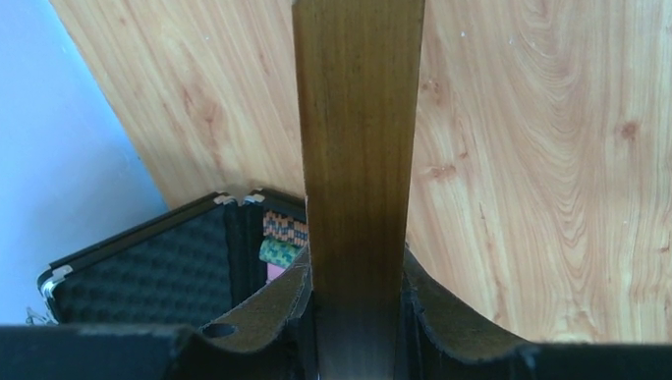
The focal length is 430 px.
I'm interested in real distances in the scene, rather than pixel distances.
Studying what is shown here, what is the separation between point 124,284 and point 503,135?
0.425 m

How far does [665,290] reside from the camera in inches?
15.99

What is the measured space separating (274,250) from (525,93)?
0.341 meters

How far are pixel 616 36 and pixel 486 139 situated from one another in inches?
5.24

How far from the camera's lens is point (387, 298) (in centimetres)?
9.7

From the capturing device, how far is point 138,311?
20.09 inches

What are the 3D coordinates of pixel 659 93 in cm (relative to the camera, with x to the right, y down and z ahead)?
(25.6, -7.6, 31.6)

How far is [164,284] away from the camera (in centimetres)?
52.2

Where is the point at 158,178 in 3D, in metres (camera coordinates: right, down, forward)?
(-0.254, -0.017, 0.625)

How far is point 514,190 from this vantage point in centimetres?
41.2

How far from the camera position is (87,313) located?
0.452m

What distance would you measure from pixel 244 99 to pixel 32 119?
255 mm

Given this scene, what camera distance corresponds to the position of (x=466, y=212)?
450mm

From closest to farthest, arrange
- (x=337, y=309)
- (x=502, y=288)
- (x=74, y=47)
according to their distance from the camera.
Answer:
(x=337, y=309), (x=502, y=288), (x=74, y=47)

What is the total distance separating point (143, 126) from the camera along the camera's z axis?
576mm

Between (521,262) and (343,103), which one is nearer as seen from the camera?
(343,103)

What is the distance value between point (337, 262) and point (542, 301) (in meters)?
0.464

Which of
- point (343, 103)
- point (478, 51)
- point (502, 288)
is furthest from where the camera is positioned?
point (502, 288)

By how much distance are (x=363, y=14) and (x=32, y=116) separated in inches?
22.77

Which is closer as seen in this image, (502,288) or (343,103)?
(343,103)

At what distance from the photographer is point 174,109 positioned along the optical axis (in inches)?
21.15

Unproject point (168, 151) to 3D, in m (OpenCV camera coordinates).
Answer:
(-0.224, -0.052, 0.583)
